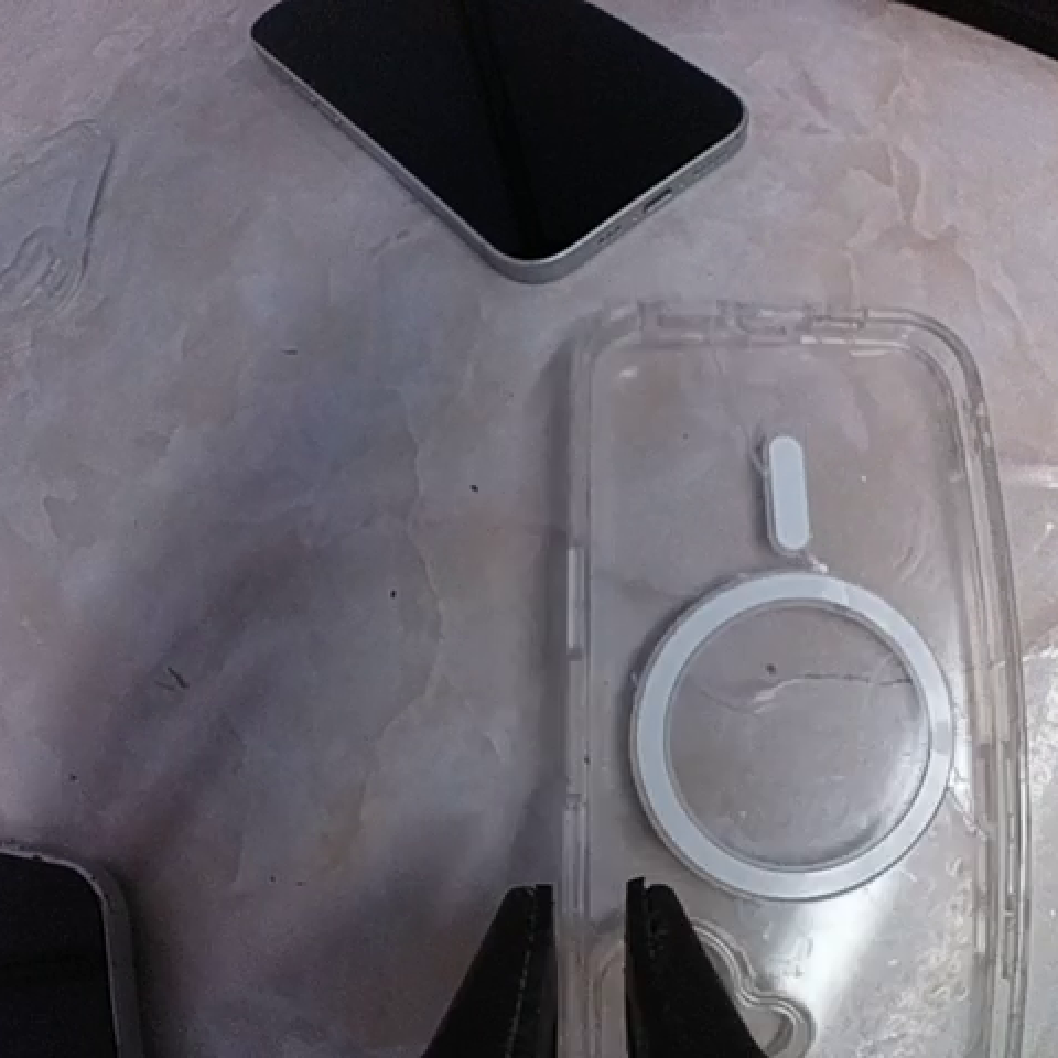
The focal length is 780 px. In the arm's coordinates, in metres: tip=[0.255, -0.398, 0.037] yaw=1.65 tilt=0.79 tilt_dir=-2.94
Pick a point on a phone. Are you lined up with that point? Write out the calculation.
Phone: pixel (543, 126)
Spot straight below the gripper: (608, 887)
Gap right in the picture ≈ -0.009 m
Gap up in the picture ≈ 0.158 m
Picture right, in the arm's axes = (cos(yaw), sin(yaw)) = (cos(1.65), sin(1.65)) = (-0.079, 0.997)
Picture up, in the arm's axes = (-sin(yaw), cos(yaw)) = (-0.997, -0.079)
Move = gap right × picture right + gap up × picture up = -0.009 × (-0.079, 0.997) + 0.158 × (-0.997, -0.079) = (-0.157, -0.021) m
Target = tip + move = (0.255, -0.398) + (-0.157, -0.021) = (0.098, -0.419) m
Length of the move = √((-0.157)² + (-0.021)²) = 0.158 m
Lined up (within 0.02 m)? 0.158 ≥ 0.02, so no
